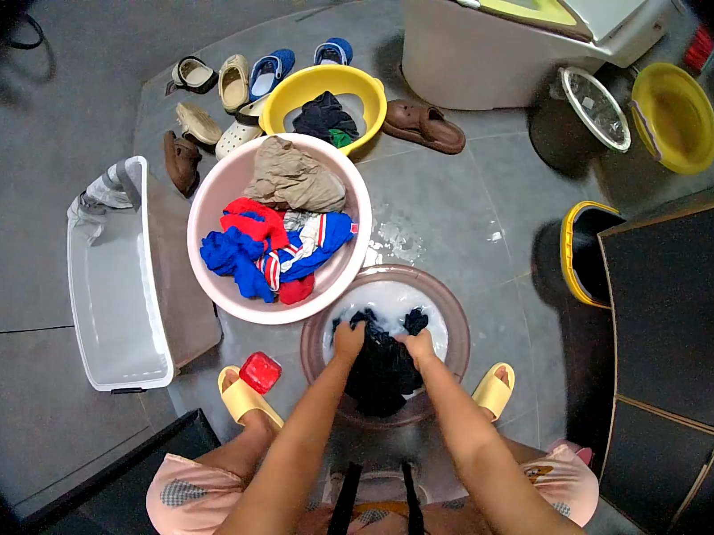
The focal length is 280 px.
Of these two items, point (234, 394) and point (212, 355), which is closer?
point (234, 394)

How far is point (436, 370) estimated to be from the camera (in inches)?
17.52

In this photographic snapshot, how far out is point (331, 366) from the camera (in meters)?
0.46

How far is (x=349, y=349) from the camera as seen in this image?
519mm

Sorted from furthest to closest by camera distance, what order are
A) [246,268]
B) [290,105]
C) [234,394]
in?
[290,105] > [234,394] > [246,268]

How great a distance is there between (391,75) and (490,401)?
3.041 feet

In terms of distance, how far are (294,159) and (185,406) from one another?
699 millimetres

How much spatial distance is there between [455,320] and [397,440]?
29.6 centimetres

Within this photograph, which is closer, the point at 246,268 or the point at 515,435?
the point at 246,268

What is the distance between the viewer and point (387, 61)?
681mm

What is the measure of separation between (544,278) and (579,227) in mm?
277

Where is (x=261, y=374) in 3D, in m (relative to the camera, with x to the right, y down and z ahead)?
(-0.239, 0.268, 0.623)

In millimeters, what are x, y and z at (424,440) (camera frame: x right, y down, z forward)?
(158, 406, 538)

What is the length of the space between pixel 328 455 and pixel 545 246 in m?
0.77

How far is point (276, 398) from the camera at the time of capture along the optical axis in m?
0.64

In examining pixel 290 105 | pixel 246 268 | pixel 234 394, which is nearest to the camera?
pixel 246 268

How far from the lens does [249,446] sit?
46.4 centimetres

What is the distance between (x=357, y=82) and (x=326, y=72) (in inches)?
3.39

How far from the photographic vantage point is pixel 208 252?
51.8 centimetres

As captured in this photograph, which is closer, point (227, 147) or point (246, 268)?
point (246, 268)

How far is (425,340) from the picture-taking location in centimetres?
53.2

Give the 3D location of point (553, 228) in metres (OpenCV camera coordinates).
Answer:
(0.564, -0.114, 0.637)

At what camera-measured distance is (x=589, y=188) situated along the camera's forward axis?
0.62m
